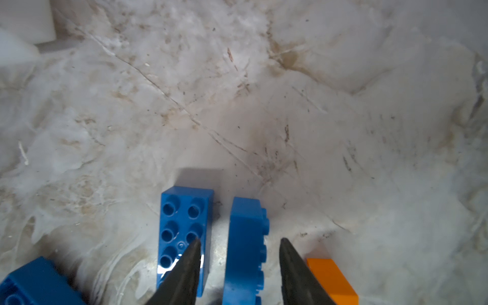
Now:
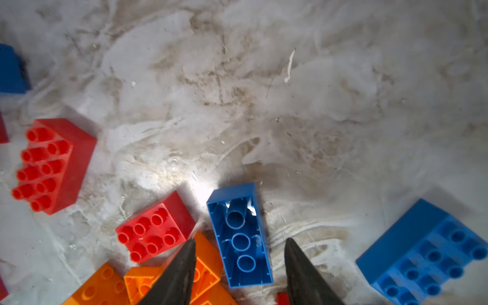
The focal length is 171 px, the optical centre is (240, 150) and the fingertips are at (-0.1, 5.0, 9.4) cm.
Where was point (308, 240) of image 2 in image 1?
[122, 276]
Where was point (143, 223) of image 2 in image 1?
out of view
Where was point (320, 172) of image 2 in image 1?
[92, 213]
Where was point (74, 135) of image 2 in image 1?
out of view
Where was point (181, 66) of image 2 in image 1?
out of view
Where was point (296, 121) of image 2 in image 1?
[51, 186]
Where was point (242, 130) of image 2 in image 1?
[18, 218]
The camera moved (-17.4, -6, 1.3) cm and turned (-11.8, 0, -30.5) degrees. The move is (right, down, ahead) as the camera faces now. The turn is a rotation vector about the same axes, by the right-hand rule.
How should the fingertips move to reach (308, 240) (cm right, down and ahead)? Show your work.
Same point in image 1: (122, 276)
Lens distortion: small
With the camera's turn undone = (122, 276) rotated by (11.8, 0, 30.5) degrees = (96, 162)
Disparity in x = 96 − 308 = -212 px
Pixels from centre = 96 − 240 = -144 px
Depth = (focal length × move right − pixels from centre × move ahead) ÷ disparity = (171 × (-17.4) − (-144) × 1.3) ÷ (-212) = (-2975.4 − (-187.2)) ÷ (-212) = -2788.2 ÷ (-212) = 13.2 cm
Right of the camera ≈ 5.3 cm
Down from the camera ≈ 6.5 cm
From the fingertips = (right, down, depth) − fingertips = (5.3, 6.5, 13.2) − (-0.1, 5.0, 9.4) = (5.4, 1.5, 3.8) cm
Is that point where the fingertips would close? no
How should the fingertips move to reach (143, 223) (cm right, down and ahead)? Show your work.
Same point in image 1: out of view, so can't triangulate
Depth by eye ≈ 12.2 cm
Right of the camera ≈ -6.9 cm
Down from the camera ≈ 4.9 cm
From the fingertips = (right, down, depth) − fingertips = (-6.9, 4.9, 12.2) − (-0.1, 5.0, 9.4) = (-6.8, -0.1, 2.8) cm
Is that point where the fingertips would close? no
